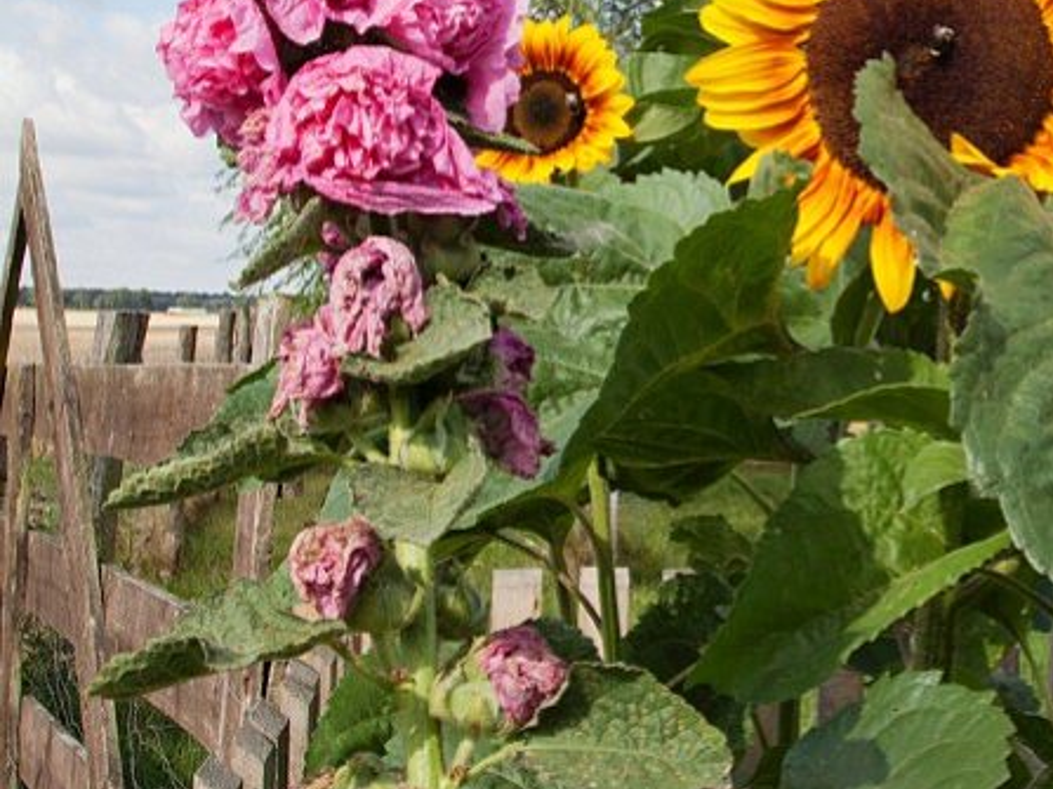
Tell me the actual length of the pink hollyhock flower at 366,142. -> Probably 3.6 inches.
